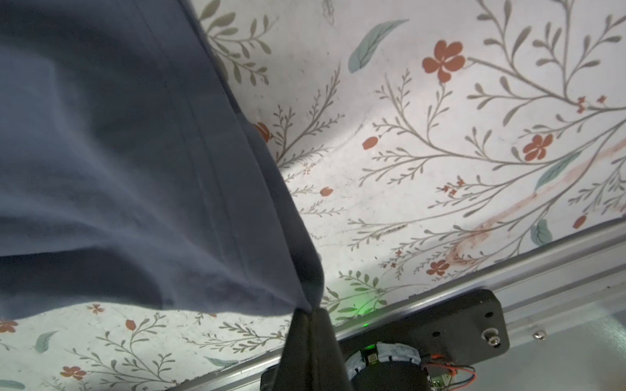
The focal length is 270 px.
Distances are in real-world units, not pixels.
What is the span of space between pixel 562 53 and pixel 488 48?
1.51 inches

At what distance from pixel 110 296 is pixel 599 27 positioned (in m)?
0.31

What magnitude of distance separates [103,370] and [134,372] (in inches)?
0.96

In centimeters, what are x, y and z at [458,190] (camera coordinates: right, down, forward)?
(8.8, -0.3, 16.2)

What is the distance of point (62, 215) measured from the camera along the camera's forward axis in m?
0.14

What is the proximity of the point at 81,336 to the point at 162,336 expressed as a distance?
5.9cm

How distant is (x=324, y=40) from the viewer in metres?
0.12

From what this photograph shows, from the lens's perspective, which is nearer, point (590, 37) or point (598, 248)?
point (590, 37)

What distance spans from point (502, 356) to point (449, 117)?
0.19 meters

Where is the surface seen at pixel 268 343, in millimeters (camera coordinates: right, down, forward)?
(-35, 110, 223)

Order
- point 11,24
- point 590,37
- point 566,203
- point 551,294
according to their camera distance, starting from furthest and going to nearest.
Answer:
1. point 551,294
2. point 566,203
3. point 590,37
4. point 11,24

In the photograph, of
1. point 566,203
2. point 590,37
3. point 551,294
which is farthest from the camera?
point 551,294

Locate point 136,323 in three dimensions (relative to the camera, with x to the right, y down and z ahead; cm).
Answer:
(-13.1, 8.8, 20.3)

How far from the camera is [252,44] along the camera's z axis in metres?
0.12

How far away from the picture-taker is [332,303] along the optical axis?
204 mm

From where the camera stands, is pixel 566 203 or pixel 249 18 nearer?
pixel 249 18

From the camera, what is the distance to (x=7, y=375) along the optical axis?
0.23 metres

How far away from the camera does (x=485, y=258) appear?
0.625ft

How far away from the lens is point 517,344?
23.9cm

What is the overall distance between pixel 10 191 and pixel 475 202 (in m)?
0.26

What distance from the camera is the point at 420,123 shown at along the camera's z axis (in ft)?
0.46

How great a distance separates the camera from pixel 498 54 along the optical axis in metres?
0.12
